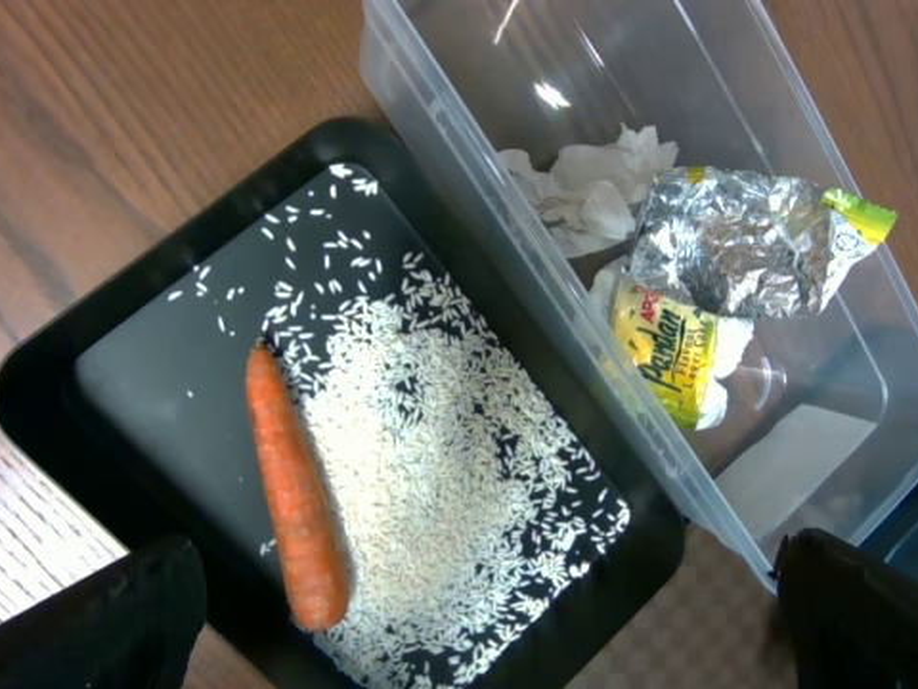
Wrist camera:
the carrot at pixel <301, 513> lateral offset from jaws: left 8.1 centimetres
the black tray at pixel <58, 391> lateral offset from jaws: left 18.2 centimetres
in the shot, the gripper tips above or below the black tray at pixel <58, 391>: below
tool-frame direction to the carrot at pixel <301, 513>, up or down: down
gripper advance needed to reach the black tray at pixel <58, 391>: 15.5 centimetres
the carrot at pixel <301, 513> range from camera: 27.2 centimetres
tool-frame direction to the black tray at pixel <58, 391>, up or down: down
